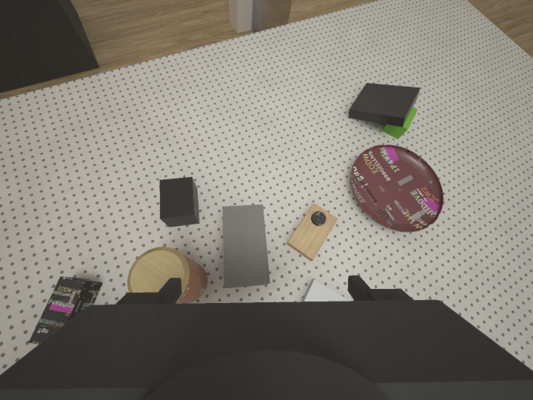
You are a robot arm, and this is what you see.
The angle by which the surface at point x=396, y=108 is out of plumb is 65 degrees.
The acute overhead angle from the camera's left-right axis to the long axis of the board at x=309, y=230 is 55 degrees.
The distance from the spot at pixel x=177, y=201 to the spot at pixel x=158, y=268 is 0.133 m.
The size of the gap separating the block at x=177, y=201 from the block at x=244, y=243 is 0.039 m.
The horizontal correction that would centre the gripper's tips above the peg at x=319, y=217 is 0.143 m.
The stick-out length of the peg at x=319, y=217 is 0.006 m.
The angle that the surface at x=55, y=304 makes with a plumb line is 90 degrees.
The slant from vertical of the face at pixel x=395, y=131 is 0 degrees.
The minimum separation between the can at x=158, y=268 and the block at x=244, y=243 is 0.026 m.
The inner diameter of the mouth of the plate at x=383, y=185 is 0.159 m.
